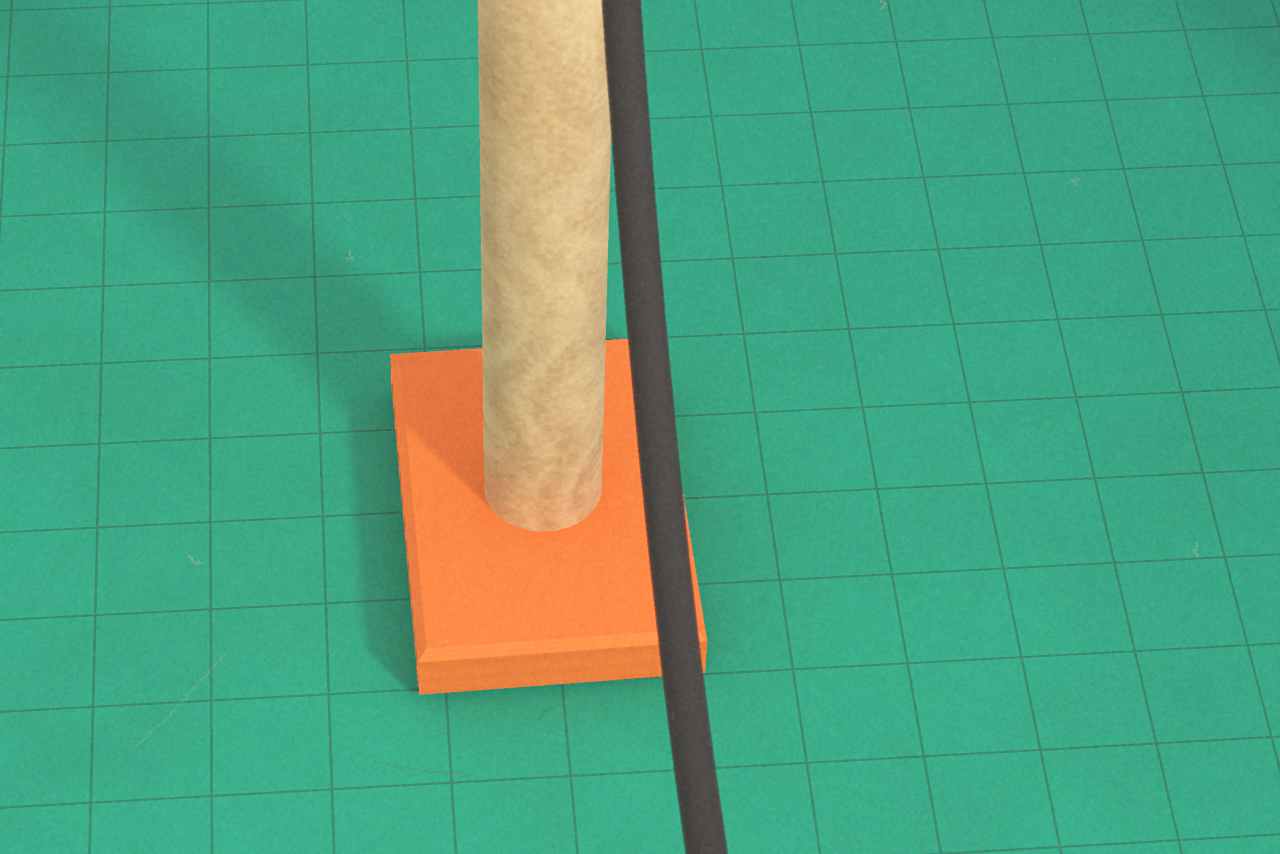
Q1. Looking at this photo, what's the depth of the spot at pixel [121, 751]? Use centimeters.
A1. 71.5 cm

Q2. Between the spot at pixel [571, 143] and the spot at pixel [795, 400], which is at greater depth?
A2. The spot at pixel [795, 400]

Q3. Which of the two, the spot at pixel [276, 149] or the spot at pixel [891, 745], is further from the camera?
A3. The spot at pixel [276, 149]

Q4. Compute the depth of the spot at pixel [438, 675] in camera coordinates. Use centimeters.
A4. 72.0 cm

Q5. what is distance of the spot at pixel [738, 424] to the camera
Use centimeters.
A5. 78.1 cm

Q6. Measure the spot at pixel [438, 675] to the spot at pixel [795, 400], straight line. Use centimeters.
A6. 11.7 cm

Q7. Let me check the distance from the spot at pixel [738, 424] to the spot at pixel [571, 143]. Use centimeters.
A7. 14.2 cm

